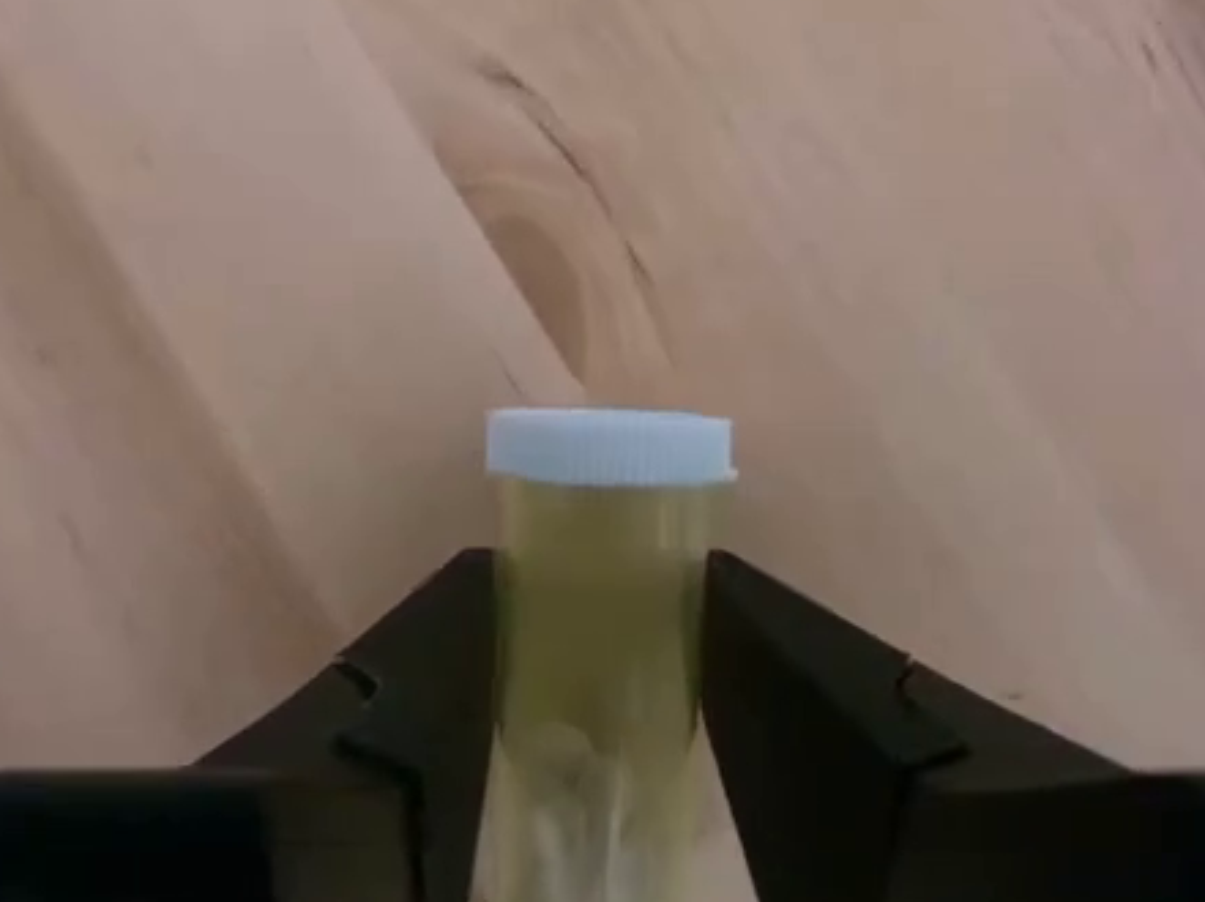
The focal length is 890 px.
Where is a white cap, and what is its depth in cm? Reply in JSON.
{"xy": [597, 449], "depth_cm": 8.9}
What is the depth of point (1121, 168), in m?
0.108
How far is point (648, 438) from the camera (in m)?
0.090
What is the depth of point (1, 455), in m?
0.114
